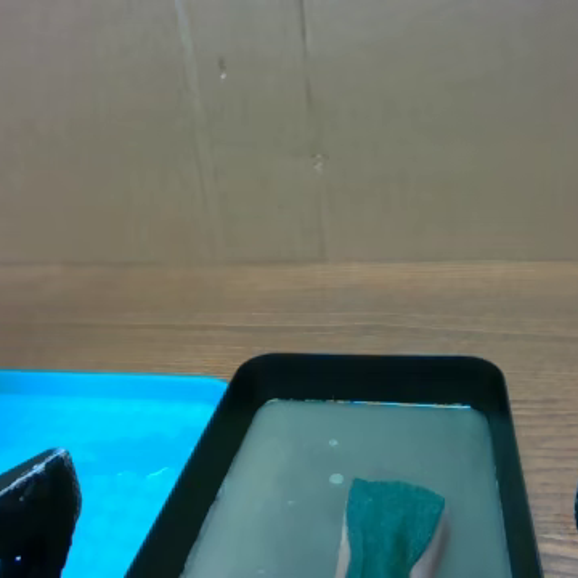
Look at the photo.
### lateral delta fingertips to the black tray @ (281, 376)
0.034 m left

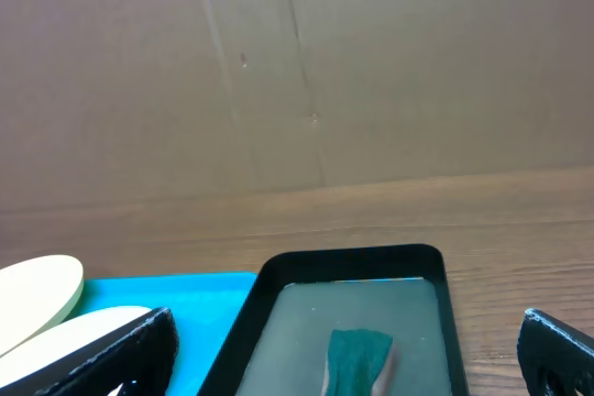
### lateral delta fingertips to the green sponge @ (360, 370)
0.010 m right

